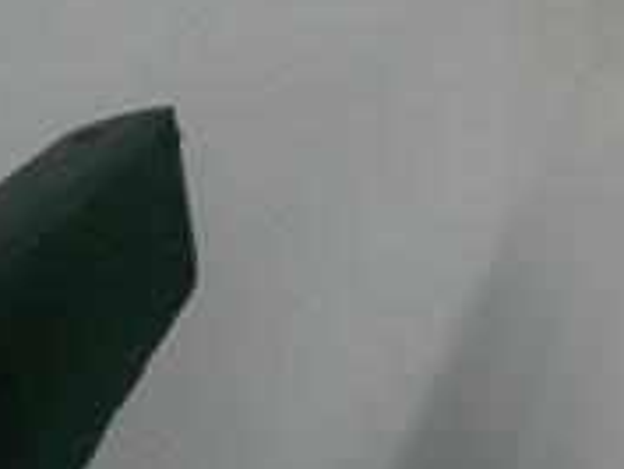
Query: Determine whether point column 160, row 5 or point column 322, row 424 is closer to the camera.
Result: Going with point column 322, row 424.
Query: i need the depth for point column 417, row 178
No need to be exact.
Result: I'd say 19 cm.
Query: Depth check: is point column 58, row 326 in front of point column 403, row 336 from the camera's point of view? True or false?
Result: true
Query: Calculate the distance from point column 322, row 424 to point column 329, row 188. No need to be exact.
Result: Somewhere around 6 cm.
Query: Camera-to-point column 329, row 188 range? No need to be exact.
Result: 19 cm from the camera.
